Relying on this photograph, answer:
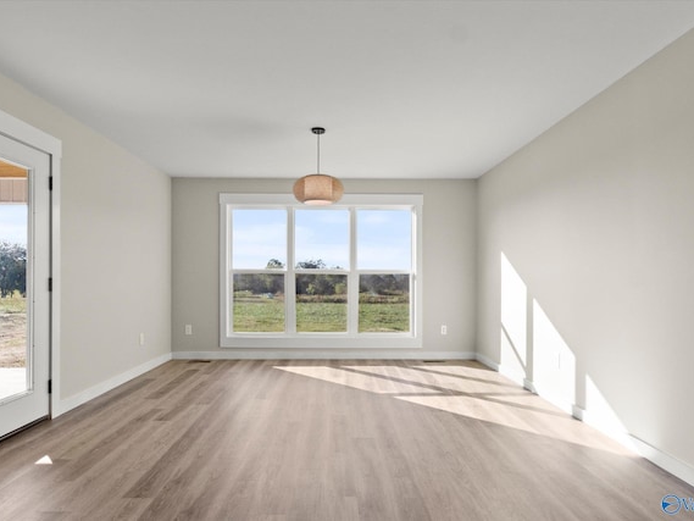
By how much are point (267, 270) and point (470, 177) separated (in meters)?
3.21

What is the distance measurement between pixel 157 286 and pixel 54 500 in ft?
12.7

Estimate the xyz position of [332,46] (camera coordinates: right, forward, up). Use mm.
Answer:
(-90, 2795, 1308)

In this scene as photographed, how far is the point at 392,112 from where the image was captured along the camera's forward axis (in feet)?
12.9

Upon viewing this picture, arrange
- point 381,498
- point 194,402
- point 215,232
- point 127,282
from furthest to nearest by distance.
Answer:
point 215,232 > point 127,282 > point 194,402 > point 381,498

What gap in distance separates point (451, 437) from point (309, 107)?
9.31 ft

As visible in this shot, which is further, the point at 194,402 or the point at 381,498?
the point at 194,402

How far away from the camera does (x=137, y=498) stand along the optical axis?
2419 mm

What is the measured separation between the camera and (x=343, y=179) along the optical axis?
6625 mm

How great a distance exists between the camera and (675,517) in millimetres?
2261

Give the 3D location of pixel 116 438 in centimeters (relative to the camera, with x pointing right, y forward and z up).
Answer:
(-168, 331, -130)

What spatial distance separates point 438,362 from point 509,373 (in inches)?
45.1

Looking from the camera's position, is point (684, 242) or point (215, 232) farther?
point (215, 232)

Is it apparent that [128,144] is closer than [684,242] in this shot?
No

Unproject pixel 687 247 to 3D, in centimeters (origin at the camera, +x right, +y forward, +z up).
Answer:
(198, 266, 8)

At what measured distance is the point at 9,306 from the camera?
3.32 meters

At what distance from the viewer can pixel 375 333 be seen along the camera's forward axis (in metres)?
6.67

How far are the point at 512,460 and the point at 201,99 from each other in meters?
3.48

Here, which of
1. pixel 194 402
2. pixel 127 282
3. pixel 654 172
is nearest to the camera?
pixel 654 172

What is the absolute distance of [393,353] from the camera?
258 inches

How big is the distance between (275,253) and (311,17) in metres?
4.46

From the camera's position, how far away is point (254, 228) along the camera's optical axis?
6.72m

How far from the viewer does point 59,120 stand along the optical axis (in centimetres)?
389
